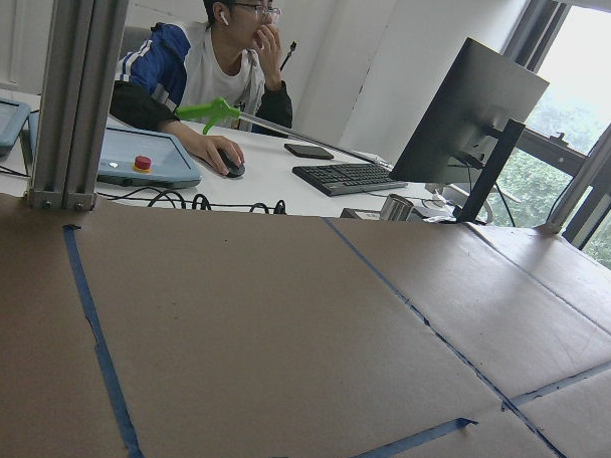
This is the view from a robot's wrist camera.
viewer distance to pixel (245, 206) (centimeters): 97.0
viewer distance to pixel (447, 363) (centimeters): 54.9
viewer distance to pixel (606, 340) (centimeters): 77.3
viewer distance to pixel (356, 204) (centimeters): 122.7
